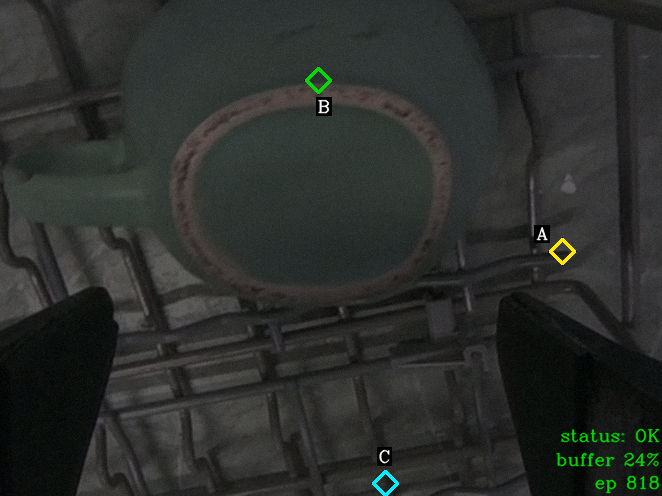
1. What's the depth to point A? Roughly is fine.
The camera is separated from point A by 202 mm.
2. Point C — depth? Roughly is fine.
The distance between the lens and point C is 235 mm.
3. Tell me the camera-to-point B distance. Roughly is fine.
From the lens, point B is about 110 mm away.
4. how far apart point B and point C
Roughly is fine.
The estimated distance from point C to point B is 169 mm.
